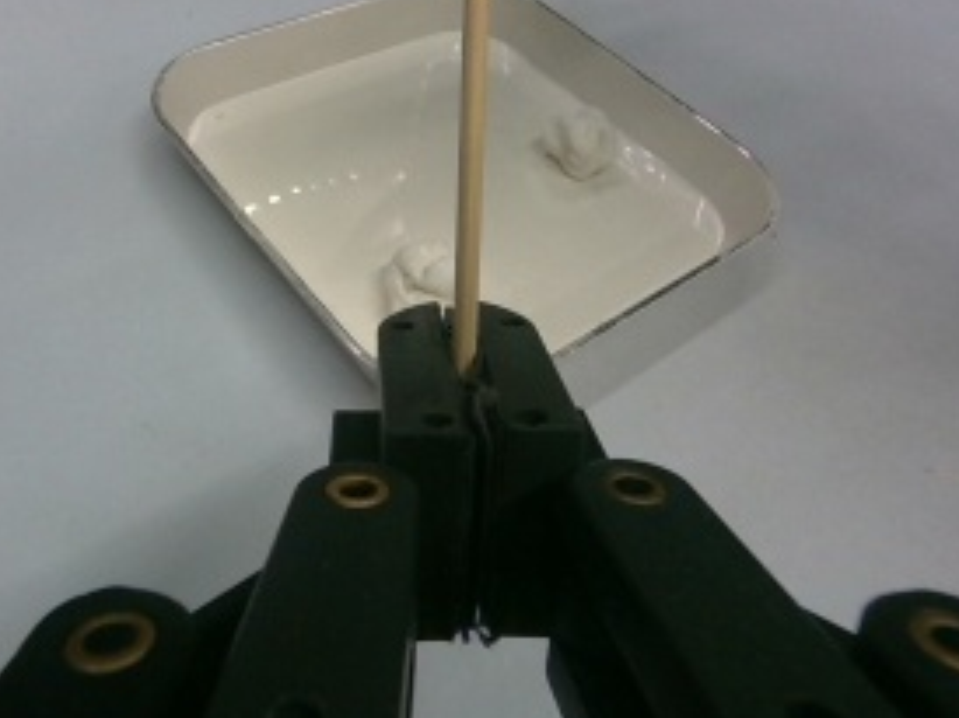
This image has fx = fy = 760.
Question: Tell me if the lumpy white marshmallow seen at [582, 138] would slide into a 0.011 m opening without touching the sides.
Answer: No.

